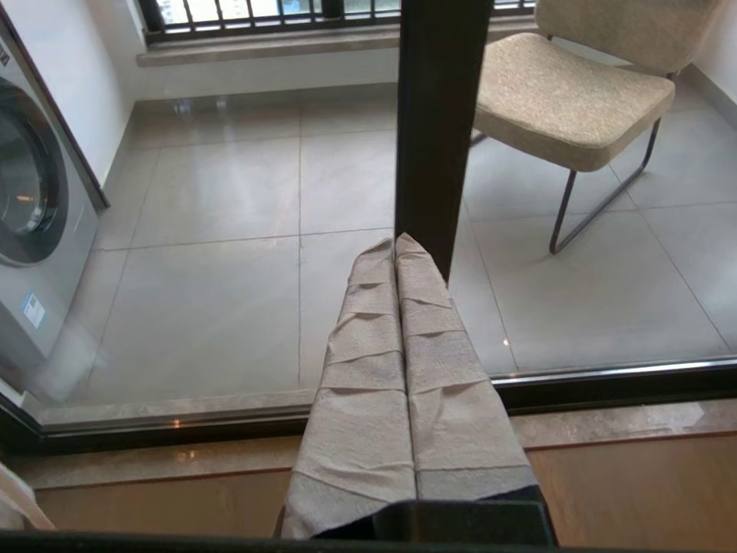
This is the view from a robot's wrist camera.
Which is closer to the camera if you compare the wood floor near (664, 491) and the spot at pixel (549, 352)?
The wood floor near (664, 491) sits closer.

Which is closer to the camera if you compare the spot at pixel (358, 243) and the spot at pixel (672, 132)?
The spot at pixel (358, 243) sits closer.

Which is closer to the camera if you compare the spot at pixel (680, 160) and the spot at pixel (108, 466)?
The spot at pixel (108, 466) sits closer.

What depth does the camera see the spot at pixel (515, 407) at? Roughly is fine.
It's roughly 1132 millimeters from the lens.

